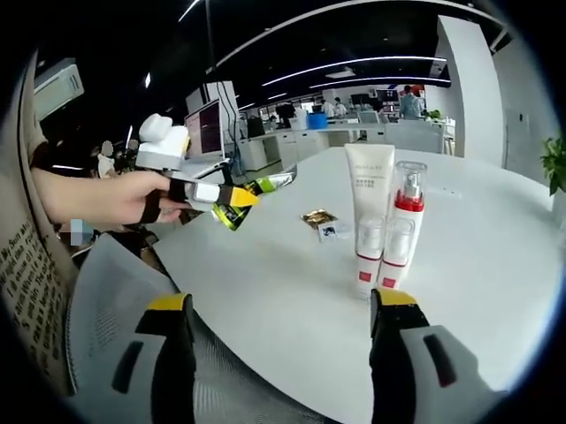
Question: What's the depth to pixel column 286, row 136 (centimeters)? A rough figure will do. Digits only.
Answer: 288

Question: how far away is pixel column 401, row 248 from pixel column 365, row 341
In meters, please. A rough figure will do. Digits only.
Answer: 0.12

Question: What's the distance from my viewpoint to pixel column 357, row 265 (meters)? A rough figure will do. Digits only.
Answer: 0.20

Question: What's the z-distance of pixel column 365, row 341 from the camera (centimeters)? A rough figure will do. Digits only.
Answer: 16

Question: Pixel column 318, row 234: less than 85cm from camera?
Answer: yes

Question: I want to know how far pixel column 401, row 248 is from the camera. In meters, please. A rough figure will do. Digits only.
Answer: 0.15

